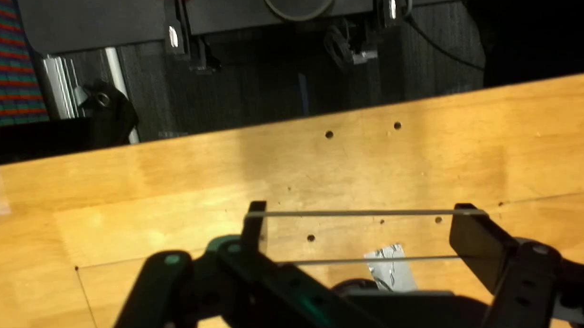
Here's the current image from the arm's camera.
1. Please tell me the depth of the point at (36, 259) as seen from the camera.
44.5 cm
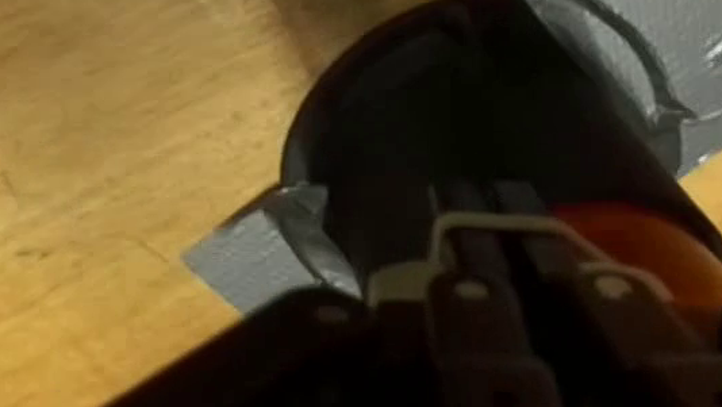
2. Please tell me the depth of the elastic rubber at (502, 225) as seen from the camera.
15.6 cm
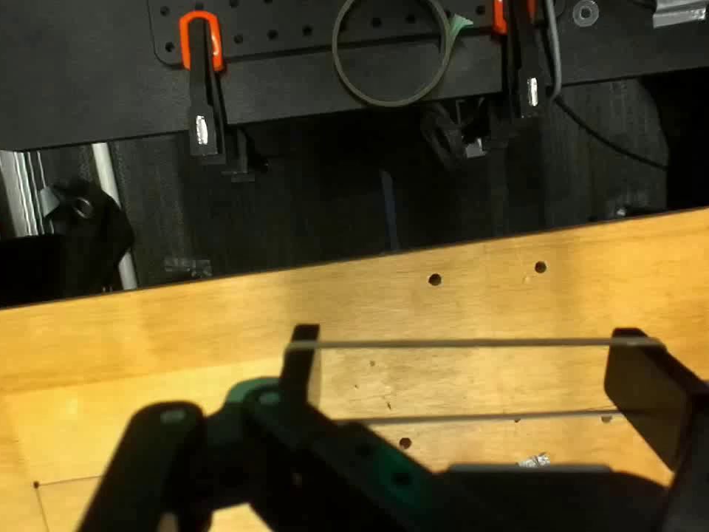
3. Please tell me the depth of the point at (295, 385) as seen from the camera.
12.4 cm
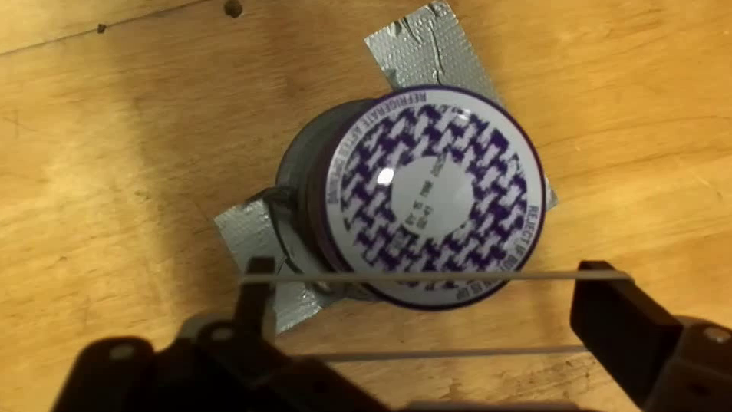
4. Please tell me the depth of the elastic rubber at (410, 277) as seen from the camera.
16.0 cm
